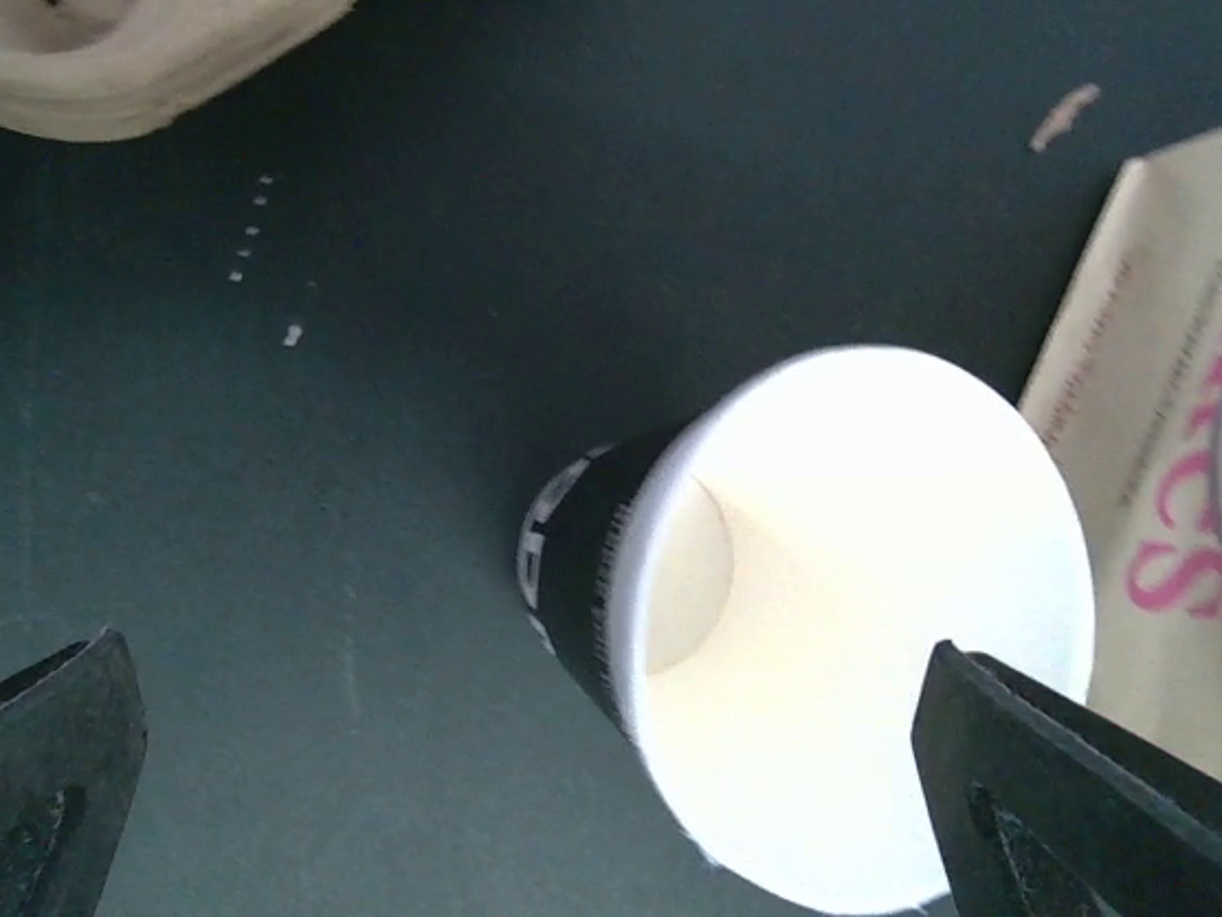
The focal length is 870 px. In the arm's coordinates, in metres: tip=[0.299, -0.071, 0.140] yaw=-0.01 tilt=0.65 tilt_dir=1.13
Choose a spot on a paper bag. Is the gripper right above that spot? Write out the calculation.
Paper bag: pixel (1121, 401)
Going straight down, the gripper lands at: (378, 588)
Offset right in the picture ≈ 0.209 m
Offset up in the picture ≈ 0.053 m
Picture right, in the arm's axes = (cos(yaw), sin(yaw)) = (cos(-0.01), sin(-0.01)) = (1.000, -0.010)
Picture up, in the arm's axes = (-sin(yaw), cos(yaw)) = (0.010, 1.000)
Move = offset right * picture right + offset up * picture up = 0.209 * (1.000, -0.010) + 0.053 * (0.010, 1.000) = (0.210, 0.051) m
Goal = tip + move = (0.299, -0.071) + (0.210, 0.051) = (0.509, -0.020) m
Length of the move = sqrt(0.210^2 + 0.051^2) = 0.216 m
Lined up (within 0.02 m)? 0.216 >= 0.02, so no
